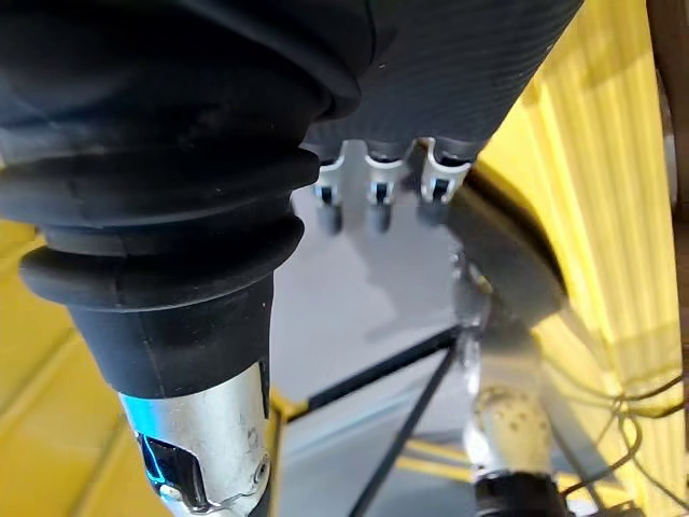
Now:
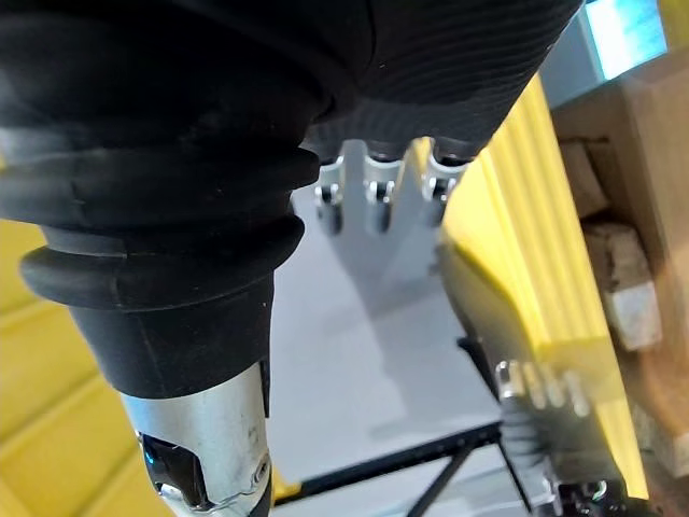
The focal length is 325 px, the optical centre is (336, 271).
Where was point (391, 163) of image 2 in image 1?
on the gripper
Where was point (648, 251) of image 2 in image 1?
[681, 101]
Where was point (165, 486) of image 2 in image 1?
on the gripper
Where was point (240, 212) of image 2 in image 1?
on the gripper
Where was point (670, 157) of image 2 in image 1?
out of view
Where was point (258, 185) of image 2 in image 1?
on the gripper
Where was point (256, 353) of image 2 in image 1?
on the gripper
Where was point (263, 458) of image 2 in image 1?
on the gripper
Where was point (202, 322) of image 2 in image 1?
on the gripper
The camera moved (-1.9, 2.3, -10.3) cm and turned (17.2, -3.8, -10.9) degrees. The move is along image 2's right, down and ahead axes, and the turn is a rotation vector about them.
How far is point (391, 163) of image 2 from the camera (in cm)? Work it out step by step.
Match in image 1: it moves with the camera, so can't triangulate
Depth ≈ 15.8 cm
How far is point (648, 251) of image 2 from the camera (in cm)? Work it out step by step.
Match in image 1: (681, 101)
Lens distortion: too large to triangulate
Depth ≈ 44.3 cm
